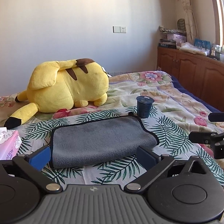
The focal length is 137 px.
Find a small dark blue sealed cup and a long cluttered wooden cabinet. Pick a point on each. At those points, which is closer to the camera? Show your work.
Small dark blue sealed cup: pixel (144, 106), depth ~ 45.4 cm
Long cluttered wooden cabinet: pixel (203, 69), depth ~ 95.1 cm
Compare the depths: 45.4 < 95.1
Closer: small dark blue sealed cup
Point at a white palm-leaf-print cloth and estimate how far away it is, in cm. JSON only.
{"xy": [172, 135], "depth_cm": 38.5}
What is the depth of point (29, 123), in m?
0.496
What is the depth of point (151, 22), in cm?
136.6
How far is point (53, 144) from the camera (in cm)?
36.1
